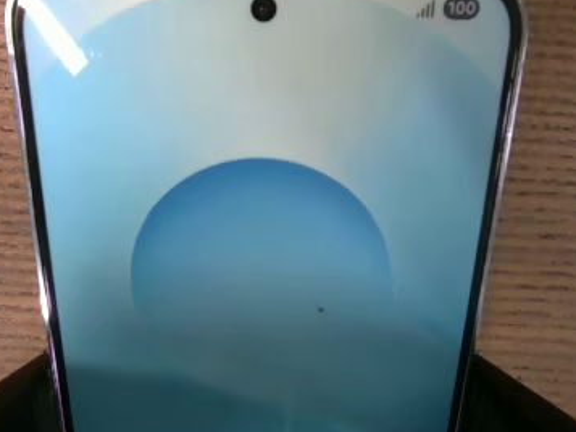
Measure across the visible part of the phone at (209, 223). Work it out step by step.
Real size: about 6.7 cm
Opposite edges: (34, 223), (494, 223)
Size in pixels = 494 - 34 = 460 px
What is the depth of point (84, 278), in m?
0.077
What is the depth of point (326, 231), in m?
0.076
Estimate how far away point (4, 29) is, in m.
0.080
